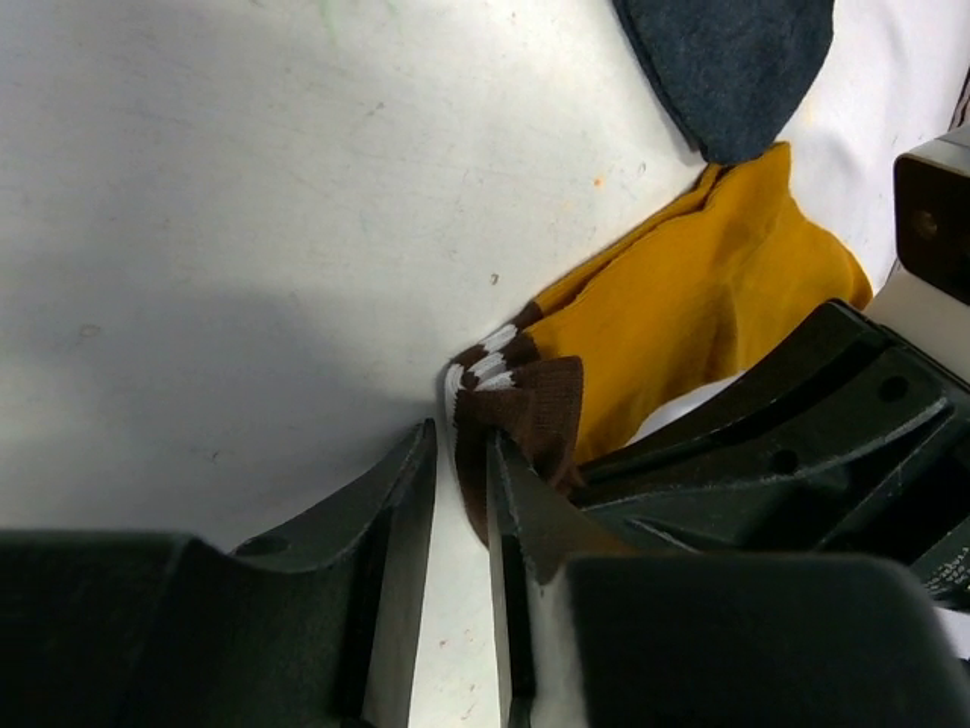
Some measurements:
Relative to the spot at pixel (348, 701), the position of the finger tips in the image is higher.
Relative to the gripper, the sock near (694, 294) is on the right.
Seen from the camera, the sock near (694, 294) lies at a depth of 21.8 centimeters.
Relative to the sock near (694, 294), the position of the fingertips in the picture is lower.
